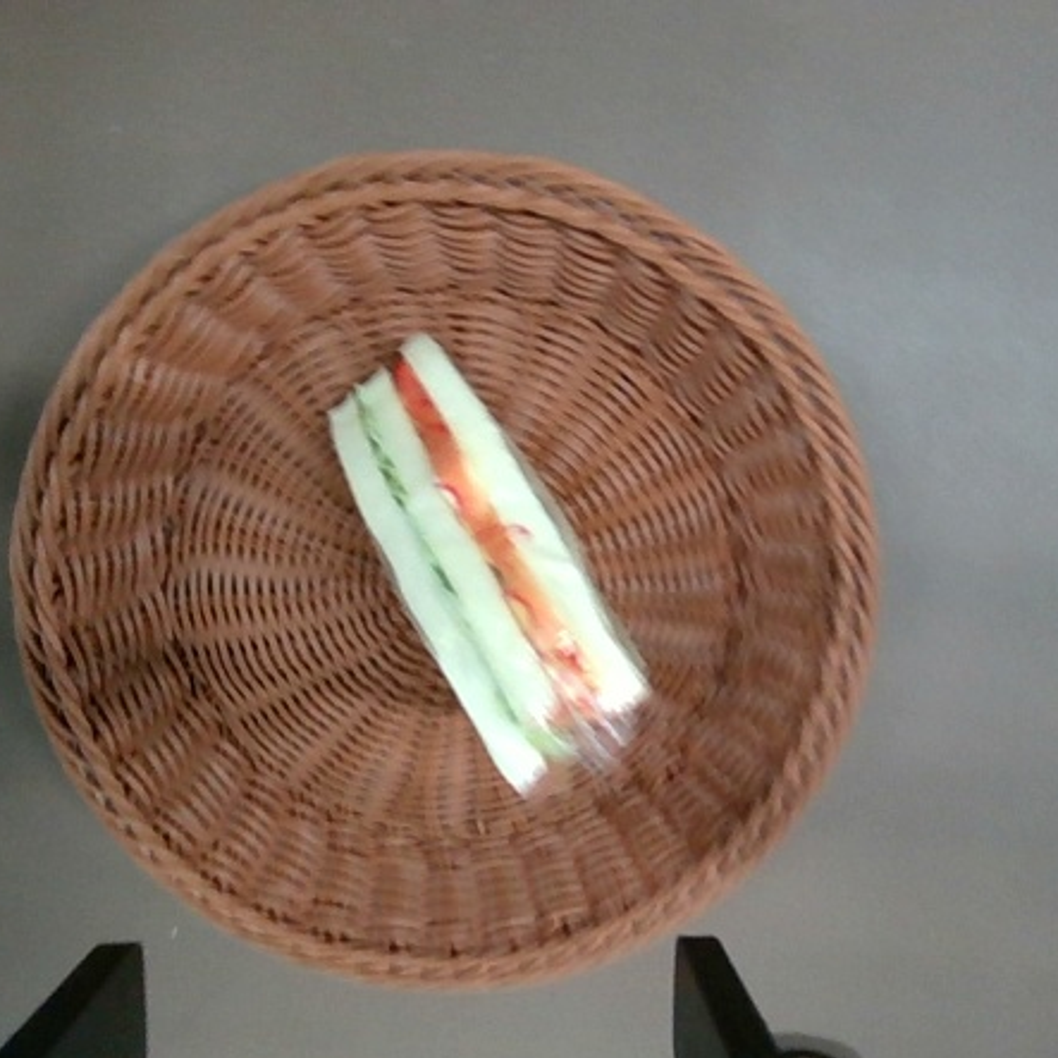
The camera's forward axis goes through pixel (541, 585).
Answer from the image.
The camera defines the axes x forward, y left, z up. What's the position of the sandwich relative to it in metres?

[0.272, 0.017, 0.007]

